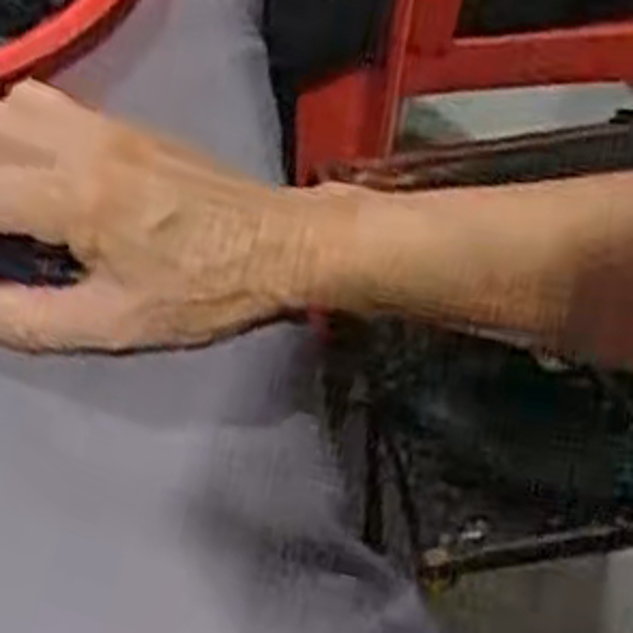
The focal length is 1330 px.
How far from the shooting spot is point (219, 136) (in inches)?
20.69

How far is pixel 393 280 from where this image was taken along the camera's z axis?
1.353 ft

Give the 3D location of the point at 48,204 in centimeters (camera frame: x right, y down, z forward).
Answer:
(-8.3, -3.5, 40.6)

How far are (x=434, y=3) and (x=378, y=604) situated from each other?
0.46 metres

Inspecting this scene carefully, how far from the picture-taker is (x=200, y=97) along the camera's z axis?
52.0cm

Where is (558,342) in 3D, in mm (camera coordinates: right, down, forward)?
(75, 8, 427)

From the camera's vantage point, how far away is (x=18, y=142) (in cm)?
42.3

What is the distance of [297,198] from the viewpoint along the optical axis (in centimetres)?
41.6

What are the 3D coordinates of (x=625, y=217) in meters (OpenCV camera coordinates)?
(0.093, -0.030, 0.412)

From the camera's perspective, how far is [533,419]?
1.872 feet

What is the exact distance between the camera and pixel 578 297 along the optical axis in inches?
16.32

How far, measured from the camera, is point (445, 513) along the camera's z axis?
58.9cm

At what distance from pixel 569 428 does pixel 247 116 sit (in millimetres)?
189

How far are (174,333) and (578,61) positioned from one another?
1.574ft

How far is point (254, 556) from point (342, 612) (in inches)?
1.15

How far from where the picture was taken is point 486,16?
0.77 metres
